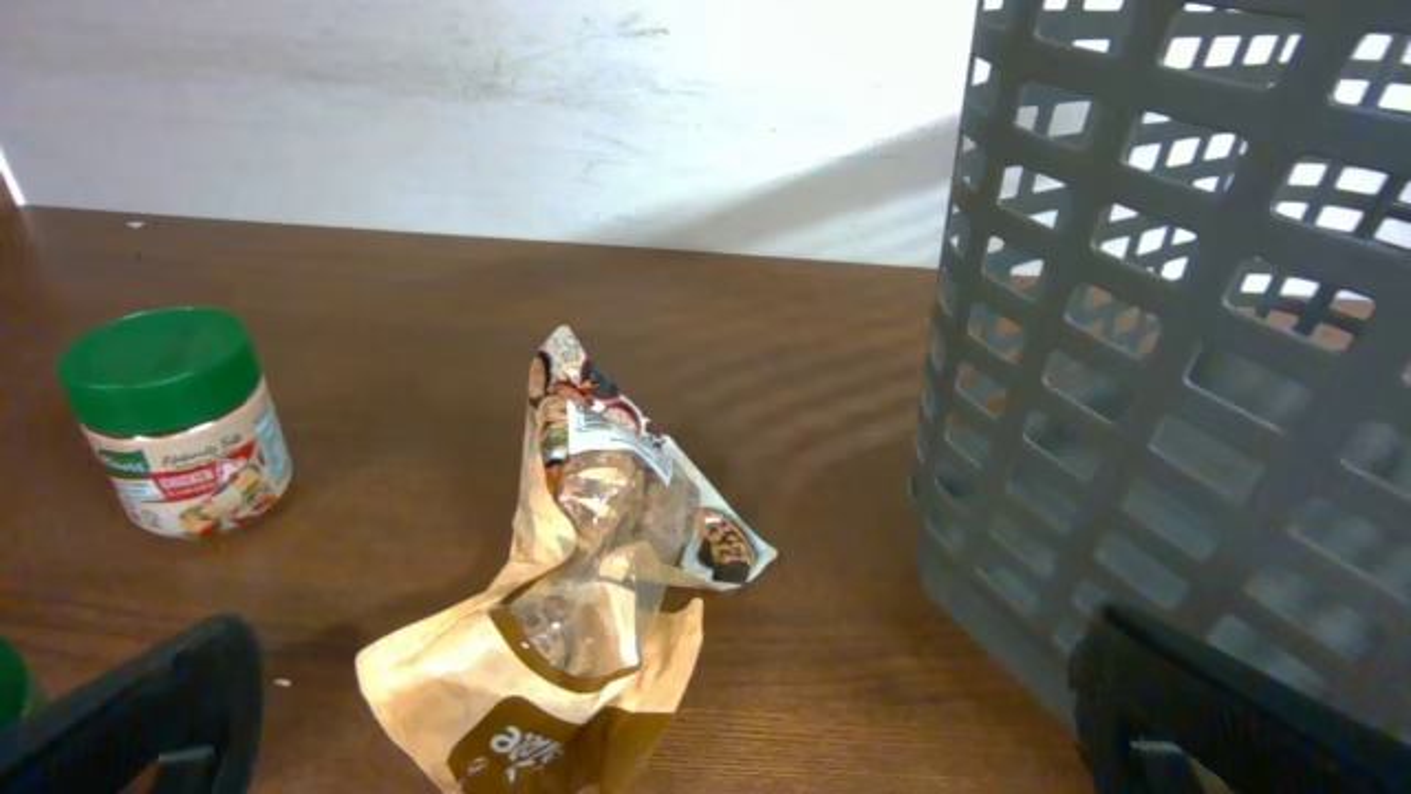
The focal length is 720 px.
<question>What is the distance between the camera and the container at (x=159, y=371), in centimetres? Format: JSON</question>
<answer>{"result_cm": 27.6}</answer>
